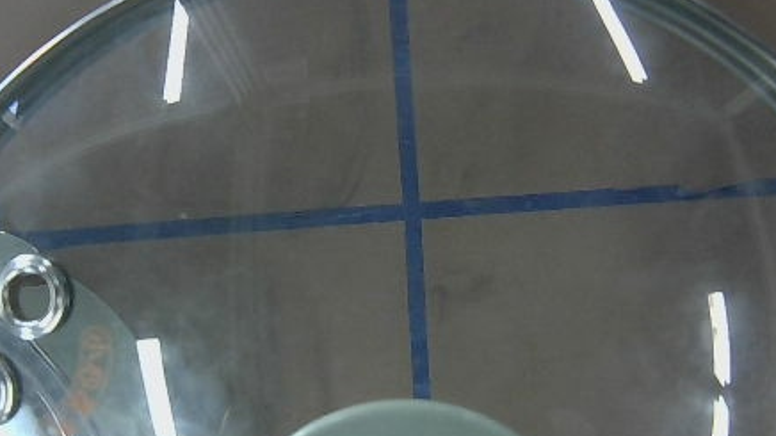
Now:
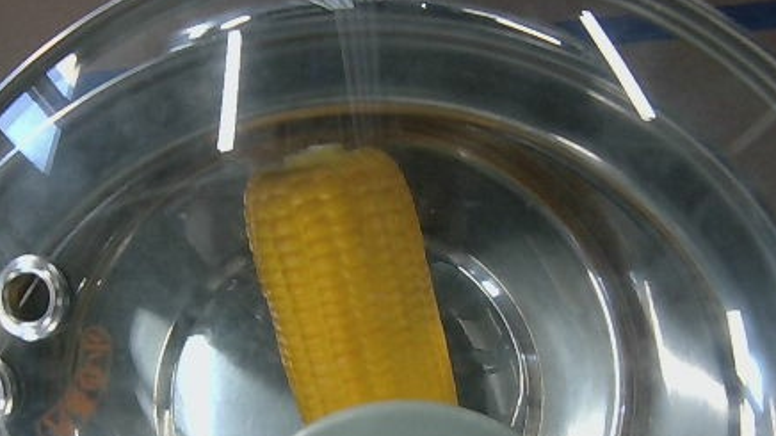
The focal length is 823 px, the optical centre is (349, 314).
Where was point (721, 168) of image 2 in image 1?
hidden
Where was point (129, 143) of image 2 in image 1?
out of view
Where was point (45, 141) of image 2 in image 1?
out of view
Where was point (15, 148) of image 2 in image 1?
out of view
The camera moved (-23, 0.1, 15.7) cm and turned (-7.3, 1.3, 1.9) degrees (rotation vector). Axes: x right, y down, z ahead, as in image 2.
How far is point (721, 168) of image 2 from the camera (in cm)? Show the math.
In image 1: hidden, so can't triangulate
Depth ≈ 19.6 cm
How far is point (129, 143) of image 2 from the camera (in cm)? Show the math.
In image 1: out of view, so can't triangulate
Depth ≈ 18.4 cm
